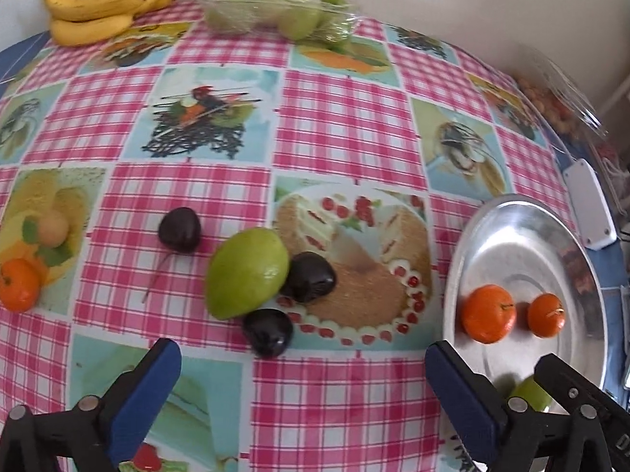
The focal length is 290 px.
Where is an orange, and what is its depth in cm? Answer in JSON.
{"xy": [487, 316], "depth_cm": 15.3}
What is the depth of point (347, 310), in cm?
17.2
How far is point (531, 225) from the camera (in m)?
0.20
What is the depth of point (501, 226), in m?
0.20
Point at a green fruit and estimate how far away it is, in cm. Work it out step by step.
Pixel: (248, 268)
Edges: (205, 294), (285, 249)
Apparent size = sqrt((285 - 205)^2 + (294 - 249)^2) = 92 px
True size: about 4.7 cm
Depth = focal length * true size / apparent size = 290 * 4.7 / 92 = 14.8 cm
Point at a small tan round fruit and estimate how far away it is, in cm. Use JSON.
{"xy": [51, 225], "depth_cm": 14.2}
